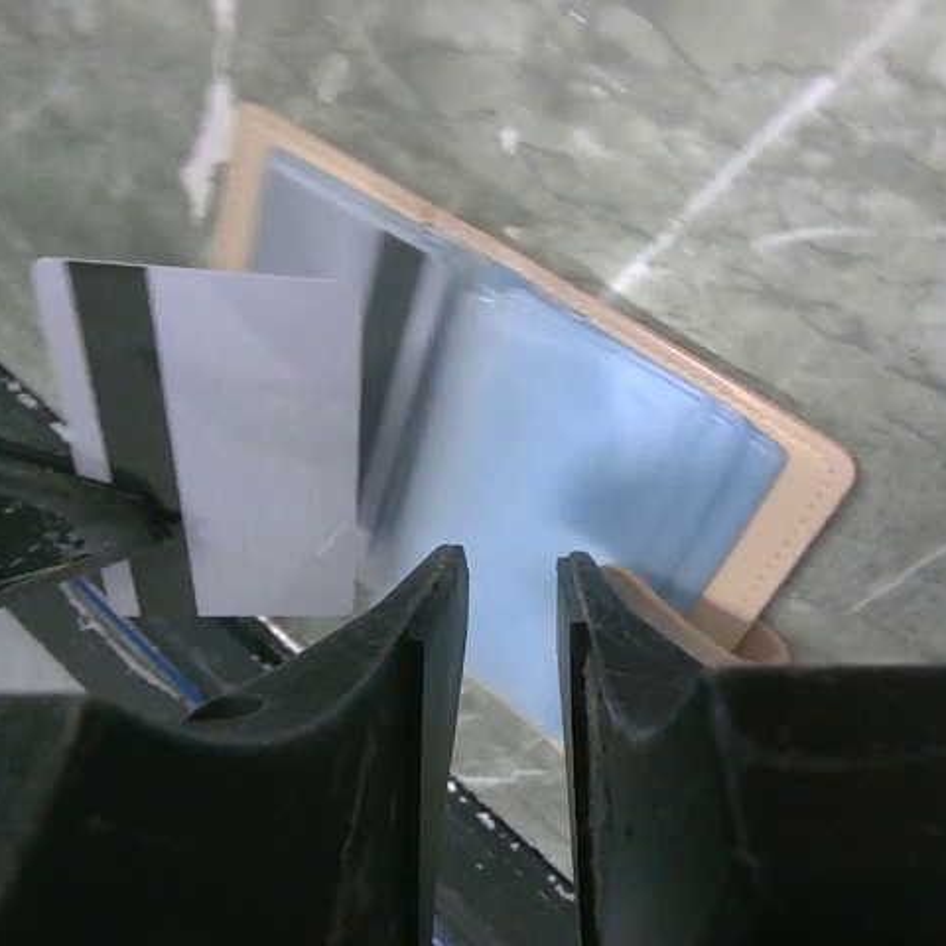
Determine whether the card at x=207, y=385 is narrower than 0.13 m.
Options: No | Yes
Yes
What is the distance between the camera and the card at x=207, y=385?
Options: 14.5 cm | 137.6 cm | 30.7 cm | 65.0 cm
14.5 cm
